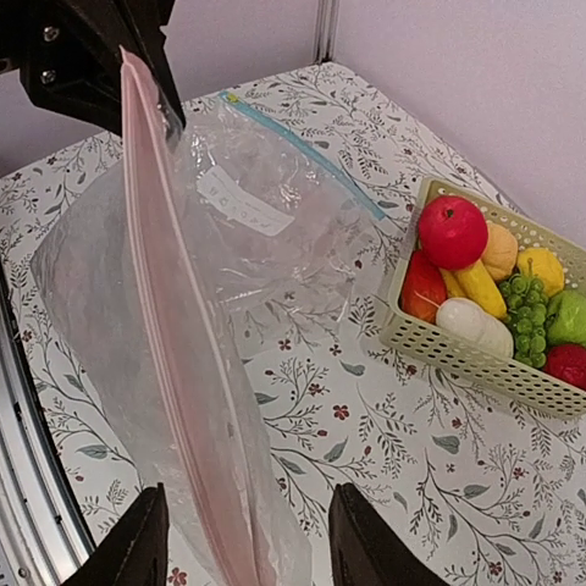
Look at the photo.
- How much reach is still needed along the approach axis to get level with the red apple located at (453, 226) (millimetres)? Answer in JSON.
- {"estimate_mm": 295}
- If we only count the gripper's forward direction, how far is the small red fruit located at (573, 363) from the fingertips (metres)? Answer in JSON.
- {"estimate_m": 0.213}
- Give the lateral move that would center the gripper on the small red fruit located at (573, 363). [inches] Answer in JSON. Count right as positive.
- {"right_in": 13.8}
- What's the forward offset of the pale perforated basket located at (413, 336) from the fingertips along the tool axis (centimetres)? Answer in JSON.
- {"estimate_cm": 26.8}
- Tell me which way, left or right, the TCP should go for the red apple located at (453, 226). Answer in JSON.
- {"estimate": "right"}
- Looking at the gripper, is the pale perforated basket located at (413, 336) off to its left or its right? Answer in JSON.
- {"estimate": "right"}
